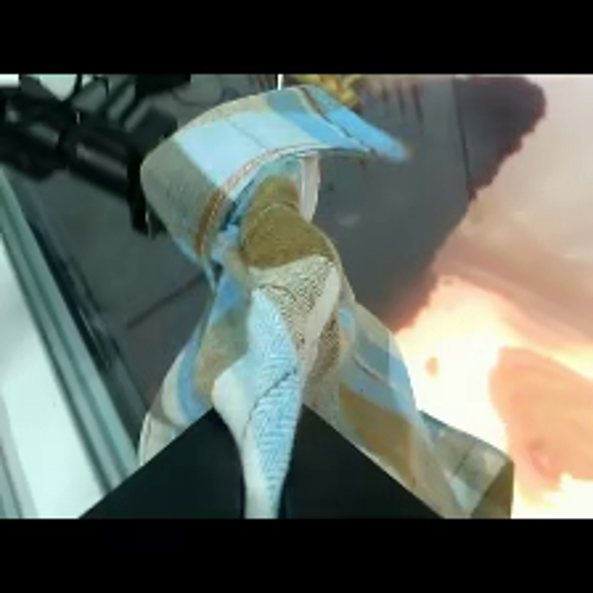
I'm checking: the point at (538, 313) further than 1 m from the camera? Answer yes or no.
No
